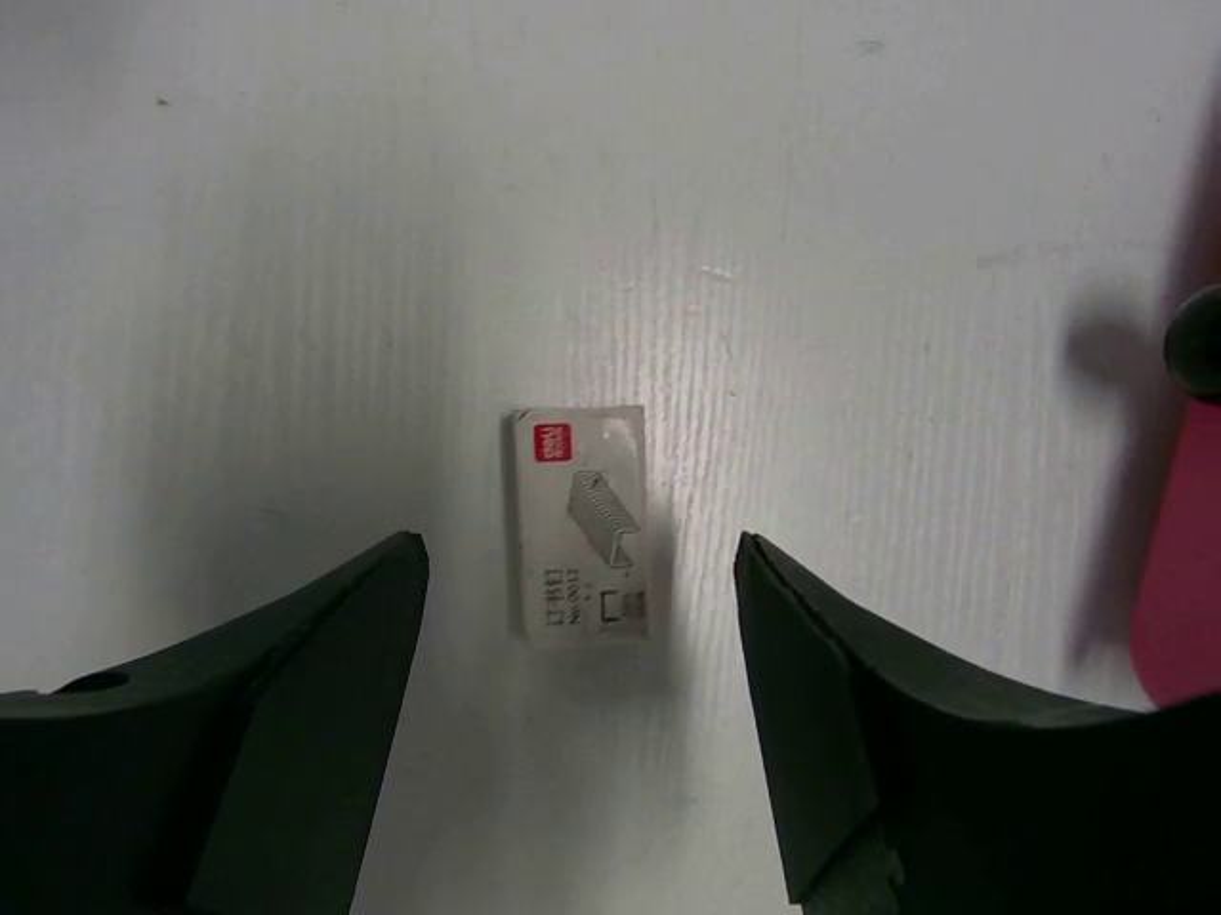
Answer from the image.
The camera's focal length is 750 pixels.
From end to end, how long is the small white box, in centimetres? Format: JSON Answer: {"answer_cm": 5.3}
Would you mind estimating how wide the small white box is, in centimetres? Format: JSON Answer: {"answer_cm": 2.9}
